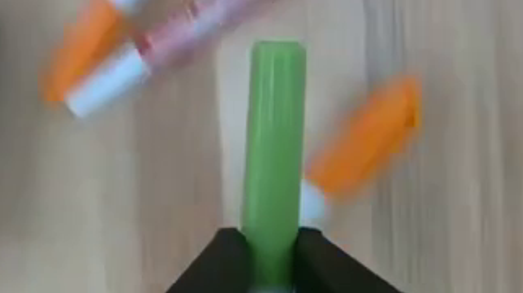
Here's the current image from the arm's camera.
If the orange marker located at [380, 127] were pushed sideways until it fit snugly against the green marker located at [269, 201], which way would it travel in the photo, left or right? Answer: left
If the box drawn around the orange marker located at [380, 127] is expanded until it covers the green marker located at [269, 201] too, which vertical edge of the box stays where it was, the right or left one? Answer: right
